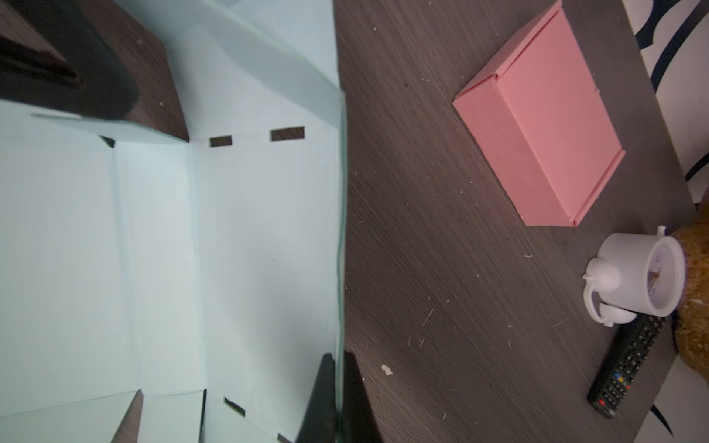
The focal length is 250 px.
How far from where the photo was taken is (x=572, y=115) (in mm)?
211

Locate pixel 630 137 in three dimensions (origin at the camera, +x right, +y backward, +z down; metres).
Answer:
(0.358, -0.306, -0.099)

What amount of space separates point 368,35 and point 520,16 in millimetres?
173

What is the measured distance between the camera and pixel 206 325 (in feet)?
0.520

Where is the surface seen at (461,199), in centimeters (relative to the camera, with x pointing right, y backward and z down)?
(11.1, -22.9, -2.0)

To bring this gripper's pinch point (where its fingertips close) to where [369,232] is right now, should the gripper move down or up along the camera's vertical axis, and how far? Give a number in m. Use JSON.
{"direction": "up", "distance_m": 0.044}

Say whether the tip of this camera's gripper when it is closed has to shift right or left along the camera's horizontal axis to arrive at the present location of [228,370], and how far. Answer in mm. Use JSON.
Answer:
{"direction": "left", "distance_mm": 70}

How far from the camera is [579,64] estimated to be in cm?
21.3

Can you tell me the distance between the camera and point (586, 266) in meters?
0.283

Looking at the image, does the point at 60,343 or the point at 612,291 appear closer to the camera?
the point at 60,343

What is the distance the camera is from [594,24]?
0.287 metres

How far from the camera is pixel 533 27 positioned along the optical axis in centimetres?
20.4

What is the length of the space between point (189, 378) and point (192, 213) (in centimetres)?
9.9

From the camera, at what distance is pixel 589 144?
219 millimetres

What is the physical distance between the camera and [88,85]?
0.075 m

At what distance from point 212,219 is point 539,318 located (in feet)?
1.057

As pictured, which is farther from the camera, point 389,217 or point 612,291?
point 612,291

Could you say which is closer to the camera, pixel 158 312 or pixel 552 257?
pixel 158 312

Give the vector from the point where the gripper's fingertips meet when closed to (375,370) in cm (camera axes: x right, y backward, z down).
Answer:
(2.8, -11.0, 6.3)

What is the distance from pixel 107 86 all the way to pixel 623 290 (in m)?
0.457

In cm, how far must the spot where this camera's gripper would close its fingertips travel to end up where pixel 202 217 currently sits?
11.5

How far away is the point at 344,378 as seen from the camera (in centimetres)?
7.4

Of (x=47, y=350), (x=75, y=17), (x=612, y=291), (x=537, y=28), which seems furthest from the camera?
(x=612, y=291)

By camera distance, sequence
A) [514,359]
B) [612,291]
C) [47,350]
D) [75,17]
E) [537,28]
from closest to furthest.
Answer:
1. [75,17]
2. [47,350]
3. [537,28]
4. [514,359]
5. [612,291]

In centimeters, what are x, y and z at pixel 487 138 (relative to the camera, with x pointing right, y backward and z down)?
(13.1, -22.2, -7.1)

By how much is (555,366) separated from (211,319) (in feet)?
1.134

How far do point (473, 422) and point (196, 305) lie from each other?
265 mm
